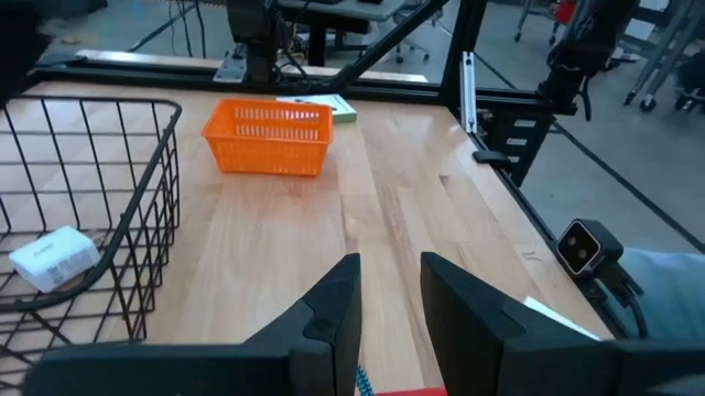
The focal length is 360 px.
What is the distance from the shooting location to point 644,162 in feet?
8.116

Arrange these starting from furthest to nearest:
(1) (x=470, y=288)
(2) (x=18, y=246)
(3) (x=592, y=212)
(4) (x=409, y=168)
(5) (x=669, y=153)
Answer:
(5) (x=669, y=153), (3) (x=592, y=212), (4) (x=409, y=168), (2) (x=18, y=246), (1) (x=470, y=288)

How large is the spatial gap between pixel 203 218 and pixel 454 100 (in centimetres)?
51.3

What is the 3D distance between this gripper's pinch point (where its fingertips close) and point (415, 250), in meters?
0.273

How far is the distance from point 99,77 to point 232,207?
0.422m

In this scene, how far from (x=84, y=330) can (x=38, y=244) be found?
0.081 meters

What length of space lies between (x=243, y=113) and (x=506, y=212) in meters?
0.375

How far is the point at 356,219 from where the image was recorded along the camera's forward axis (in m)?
0.404

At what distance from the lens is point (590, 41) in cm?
63.0

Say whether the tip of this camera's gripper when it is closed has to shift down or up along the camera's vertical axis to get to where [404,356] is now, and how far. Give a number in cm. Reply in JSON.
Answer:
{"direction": "down", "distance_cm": 10.3}

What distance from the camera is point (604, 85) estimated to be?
383.2 centimetres

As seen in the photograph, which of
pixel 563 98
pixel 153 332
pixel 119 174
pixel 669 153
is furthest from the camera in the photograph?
pixel 669 153

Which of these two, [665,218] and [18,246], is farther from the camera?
[665,218]

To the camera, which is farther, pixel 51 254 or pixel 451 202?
pixel 451 202

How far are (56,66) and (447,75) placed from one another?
2.237ft

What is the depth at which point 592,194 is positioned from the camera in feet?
6.798

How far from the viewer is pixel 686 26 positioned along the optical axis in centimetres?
302.1

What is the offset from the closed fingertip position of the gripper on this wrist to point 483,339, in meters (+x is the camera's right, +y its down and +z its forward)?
(0.013, 0.006, -0.045)

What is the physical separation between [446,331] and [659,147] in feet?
11.484

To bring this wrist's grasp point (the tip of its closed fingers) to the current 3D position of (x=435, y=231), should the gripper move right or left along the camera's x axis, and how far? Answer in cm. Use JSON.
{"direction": "right", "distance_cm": 8.0}

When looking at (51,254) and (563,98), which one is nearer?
(51,254)

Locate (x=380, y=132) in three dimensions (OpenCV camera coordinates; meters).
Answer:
(0.041, -0.113, 0.583)

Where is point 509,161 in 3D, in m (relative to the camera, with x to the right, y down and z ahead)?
(0.233, -0.062, 0.538)

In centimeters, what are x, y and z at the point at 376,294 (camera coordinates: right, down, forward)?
(1.9, 8.4, 32.3)

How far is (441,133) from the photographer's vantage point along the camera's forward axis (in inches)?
23.81

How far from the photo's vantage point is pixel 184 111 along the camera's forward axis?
560 millimetres

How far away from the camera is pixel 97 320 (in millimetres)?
273
